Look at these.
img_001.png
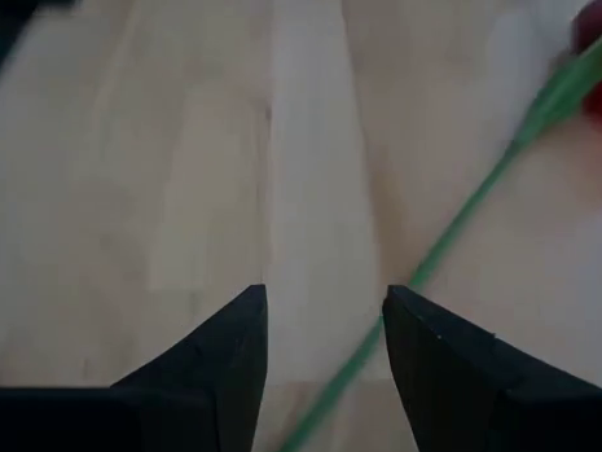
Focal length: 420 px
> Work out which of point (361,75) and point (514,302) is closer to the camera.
Point (514,302).
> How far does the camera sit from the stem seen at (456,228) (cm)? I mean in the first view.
About 18.5 centimeters.
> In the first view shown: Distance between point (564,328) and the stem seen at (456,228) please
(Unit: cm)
About 5.6 centimeters.
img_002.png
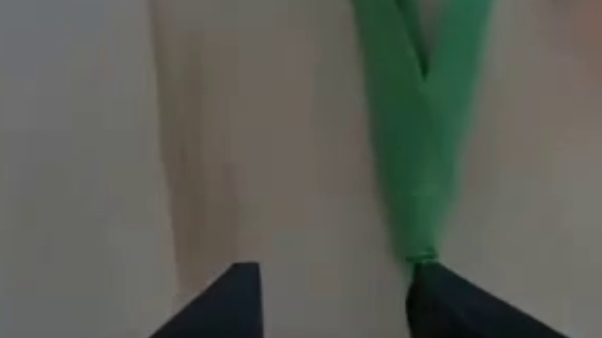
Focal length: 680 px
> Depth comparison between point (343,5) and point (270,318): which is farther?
Point (343,5).
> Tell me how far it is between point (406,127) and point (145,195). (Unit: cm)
About 6.0 centimeters.
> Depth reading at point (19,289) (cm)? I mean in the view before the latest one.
About 15.5 centimeters.
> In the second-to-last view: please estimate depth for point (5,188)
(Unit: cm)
About 18.1 centimeters.
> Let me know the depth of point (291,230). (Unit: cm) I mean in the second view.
About 14.2 centimeters.
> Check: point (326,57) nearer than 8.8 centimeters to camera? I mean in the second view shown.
No.
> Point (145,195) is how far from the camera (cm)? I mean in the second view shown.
About 14.2 centimeters.
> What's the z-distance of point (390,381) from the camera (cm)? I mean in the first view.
About 14.6 centimeters.
